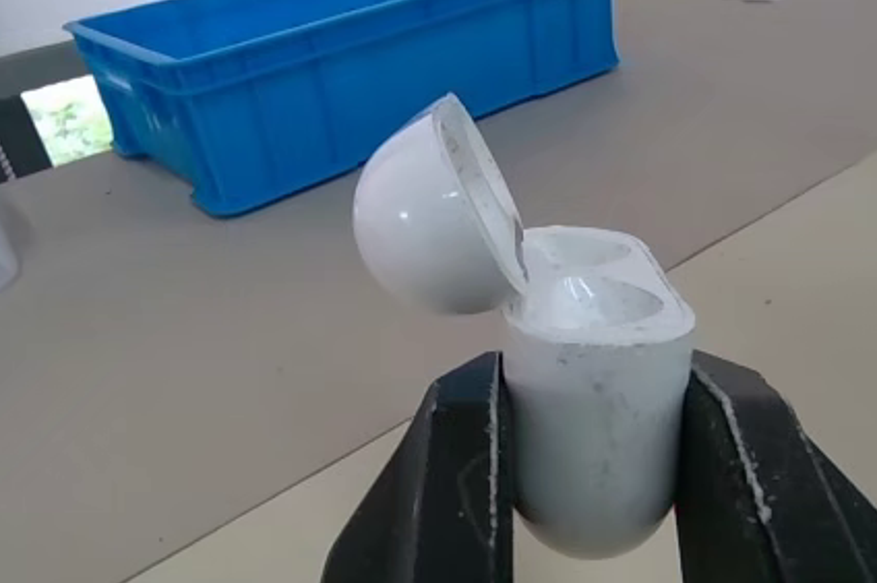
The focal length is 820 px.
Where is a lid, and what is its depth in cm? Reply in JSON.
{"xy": [437, 228], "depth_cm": 7.7}
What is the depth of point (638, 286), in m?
0.083
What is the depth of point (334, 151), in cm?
46.0
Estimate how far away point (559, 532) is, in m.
0.086
